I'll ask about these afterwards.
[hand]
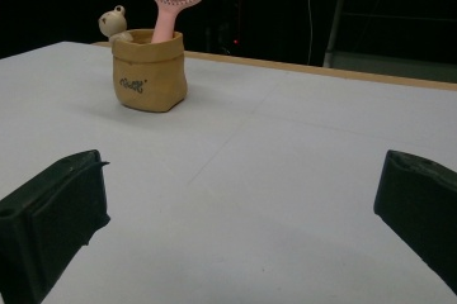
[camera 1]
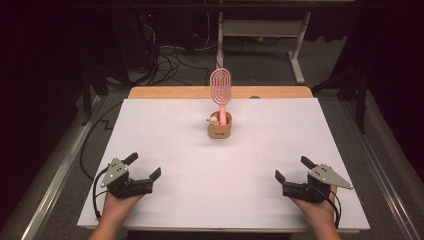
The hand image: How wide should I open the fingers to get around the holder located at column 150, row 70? To grasp the holder located at column 150, row 70, the gripper must open about 76 mm.
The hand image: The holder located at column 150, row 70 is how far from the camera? The camera is separated from the holder located at column 150, row 70 by 282 mm.
